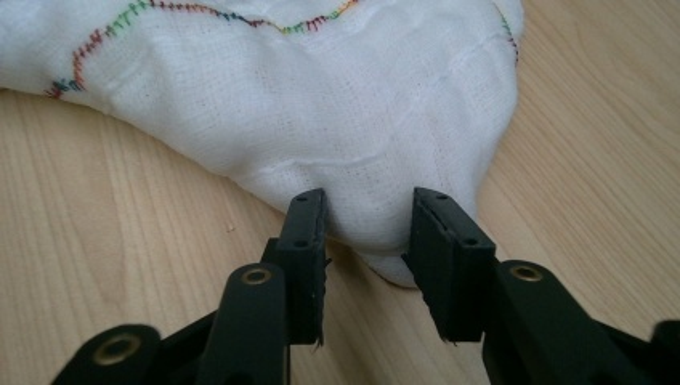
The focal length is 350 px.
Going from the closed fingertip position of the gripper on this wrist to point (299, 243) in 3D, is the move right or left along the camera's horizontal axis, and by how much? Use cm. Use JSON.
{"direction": "left", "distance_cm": 1.7}

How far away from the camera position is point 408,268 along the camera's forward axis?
0.10 meters

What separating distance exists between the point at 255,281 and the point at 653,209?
159 millimetres

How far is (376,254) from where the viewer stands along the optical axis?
10.4cm

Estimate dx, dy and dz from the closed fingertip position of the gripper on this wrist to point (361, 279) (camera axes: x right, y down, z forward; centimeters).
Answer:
(-0.1, 2.0, 0.2)

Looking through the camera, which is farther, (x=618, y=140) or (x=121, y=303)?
(x=618, y=140)

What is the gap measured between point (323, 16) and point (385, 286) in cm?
9.8

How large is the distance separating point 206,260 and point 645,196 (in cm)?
17.1

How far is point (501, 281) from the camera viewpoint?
65mm

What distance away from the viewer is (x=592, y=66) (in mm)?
166

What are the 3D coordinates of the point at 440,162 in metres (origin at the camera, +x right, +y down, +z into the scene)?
(0.030, -0.009, 0.102)

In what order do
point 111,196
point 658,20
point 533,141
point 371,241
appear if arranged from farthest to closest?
point 658,20 > point 533,141 > point 111,196 > point 371,241

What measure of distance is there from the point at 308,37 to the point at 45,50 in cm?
7.6

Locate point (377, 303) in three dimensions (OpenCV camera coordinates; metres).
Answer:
(0.013, 0.036, 0.112)

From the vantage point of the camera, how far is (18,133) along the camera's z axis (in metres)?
0.12

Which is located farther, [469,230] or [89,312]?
[89,312]

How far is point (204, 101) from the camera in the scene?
0.09 meters

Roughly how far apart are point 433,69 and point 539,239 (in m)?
0.07

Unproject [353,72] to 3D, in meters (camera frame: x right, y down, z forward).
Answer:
(0.005, -0.037, 0.106)

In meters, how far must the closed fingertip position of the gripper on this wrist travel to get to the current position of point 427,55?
0.06

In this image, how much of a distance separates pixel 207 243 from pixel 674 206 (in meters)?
0.18

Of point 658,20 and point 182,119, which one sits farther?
point 658,20

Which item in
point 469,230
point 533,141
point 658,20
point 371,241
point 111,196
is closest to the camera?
point 469,230

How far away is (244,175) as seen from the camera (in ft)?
0.32

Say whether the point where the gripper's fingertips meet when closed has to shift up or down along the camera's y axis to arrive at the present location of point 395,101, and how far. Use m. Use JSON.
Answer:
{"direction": "up", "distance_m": 0.036}

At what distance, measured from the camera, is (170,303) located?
0.11m

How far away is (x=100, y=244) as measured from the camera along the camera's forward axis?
0.11 metres
